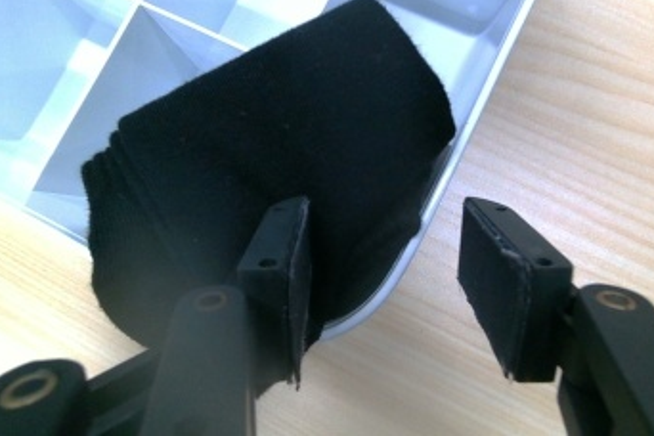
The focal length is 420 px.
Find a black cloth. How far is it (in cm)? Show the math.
Pixel: (318, 121)
Opposite edges: (96, 291), (448, 110)
Size in pixels = √((448 − 96)² + (291 − 110)²) = 396 px
Actual size ≈ 11.0 cm
Depth = focal length × actual size ÷ size in pixels = 420 × 11.0 ÷ 396 = 11.7 cm
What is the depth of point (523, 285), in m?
0.072
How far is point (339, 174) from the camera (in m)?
0.101
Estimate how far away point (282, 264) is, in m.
0.071
